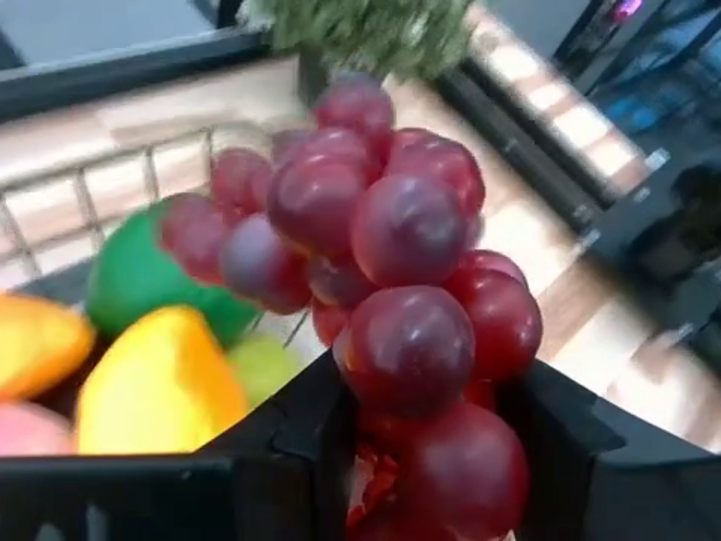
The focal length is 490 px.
How much distance separates the camera from pixel <466, 316>?
1. 4.9cm
2. 10.8cm
3. 7.3cm
4. 16.1cm
-> 3
Is it pixel <251, 271> or pixel <463, 331> that's farther from the camera?
1. pixel <251, 271>
2. pixel <463, 331>
-> 1
am i right that pixel <442, 316> is further from camera than pixel <702, 275>
1. No
2. Yes
-> 1
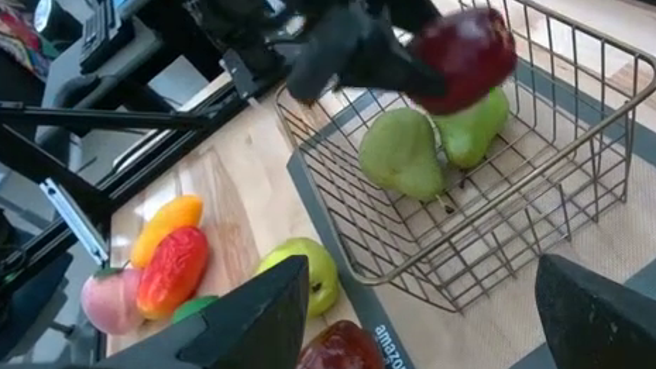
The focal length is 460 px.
How much distance separates the camera from pixel <446, 151>?
1. 284.8cm
2. 42.6cm
3. 80.3cm
4. 151.2cm
-> 2
Is it pixel <17, 119> or pixel <432, 148> that's farther from the camera?
1. pixel <432, 148>
2. pixel <17, 119>
-> 2
am i right that pixel <168, 30> is further from camera than pixel <102, 193>
1. No
2. Yes
-> 2
